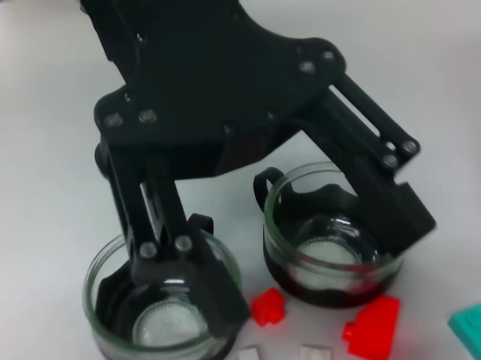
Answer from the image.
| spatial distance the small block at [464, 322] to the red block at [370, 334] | 5.0cm |
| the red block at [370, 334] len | 3.1cm |
